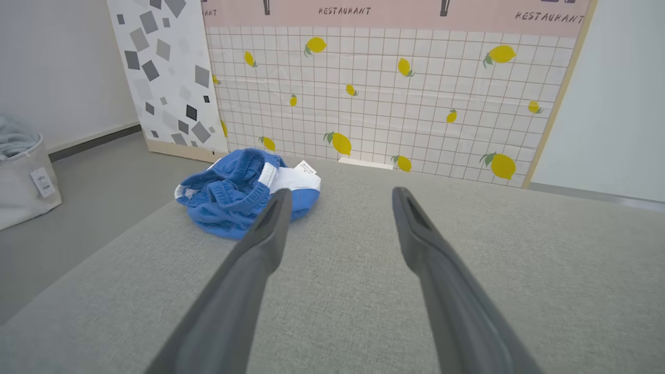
### Of the two, the point at (359, 141) and the point at (441, 180), which is closest to the camera?
point at (441, 180)

### From the camera, how far is the point at (236, 128)? Measure in m. Leave out the unit.
1.179

### Tell me if the point at (547, 189) is beyond 1.9m from the camera. (yes/no)
No.

### Less than 0.6m between the lens and the point at (314, 17)? (yes/no)
No.

### Along the viewing direction, how far away is the point at (564, 131)? Measure in m. Leave out the unit.
0.916

### If you measured straight from the point at (236, 128) to the point at (564, 131) with a ruler, what would you get? Measure in m. Leave out the unit.
1.339

